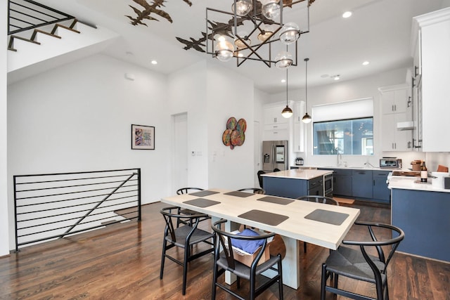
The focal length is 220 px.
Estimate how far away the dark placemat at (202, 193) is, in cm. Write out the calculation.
Edge pixels: (190, 195), (216, 191)
True size ≈ 35.1 cm
Size in the image = √((216 − 190)² + (195 − 191)²) = 26 px
Distance from the camera = focal length × true size / size in the image = 220 × 35.1 / 26 = 297.0 cm
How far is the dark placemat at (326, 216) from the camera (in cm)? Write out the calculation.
Edge pixels: (304, 217), (348, 214)
True size ≈ 37.6 cm
Size in the image = √((348 − 304)² + (217 − 214)²) = 44 px
Distance from the camera = focal length × true size / size in the image = 220 × 37.6 / 44 = 188.0 cm
